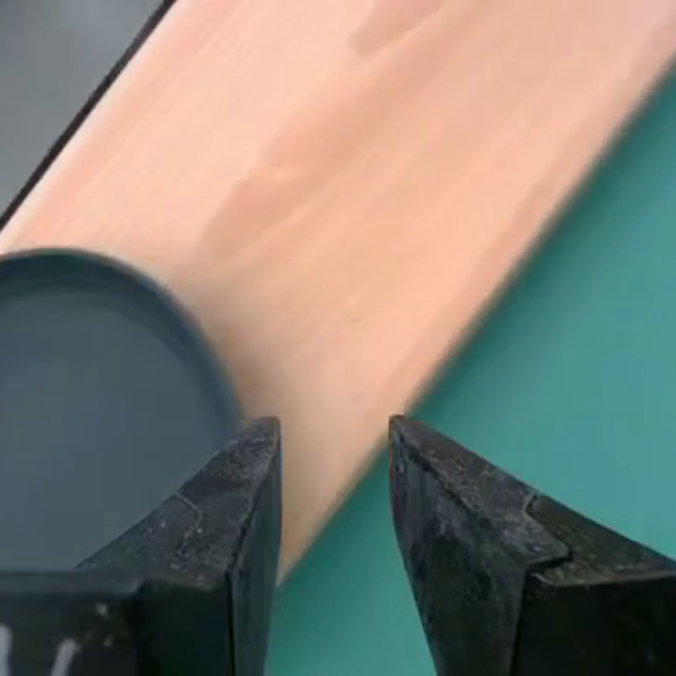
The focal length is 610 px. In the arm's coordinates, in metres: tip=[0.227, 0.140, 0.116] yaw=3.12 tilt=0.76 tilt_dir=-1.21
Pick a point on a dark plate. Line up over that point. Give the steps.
Dark plate: at (34, 410)
Where the gripper would land: (417, 494)
Gap right in the image ≈ -0.151 m
Gap up in the image ≈ 0.039 m
Image right, in the arm's axes = (cos(yaw), sin(yaw)) = (cos(3.12), sin(3.12)) = (-1.000, 0.022)
Image up, in the arm's axes = (-sin(yaw), cos(yaw)) = (-0.022, -1.000)
Move = gap right × image right + gap up × image up = -0.151 × (-1.000, 0.022) + 0.039 × (-0.022, -1.000) = (0.150, -0.042) m
Target = tip + move = (0.227, 0.140) + (0.150, -0.042) = (0.377, 0.098) m
Length of the move = √(0.150² + (-0.042)²) = 0.156 m
Already lined up (within 0.02 m)? 0.156 ≥ 0.02, so no
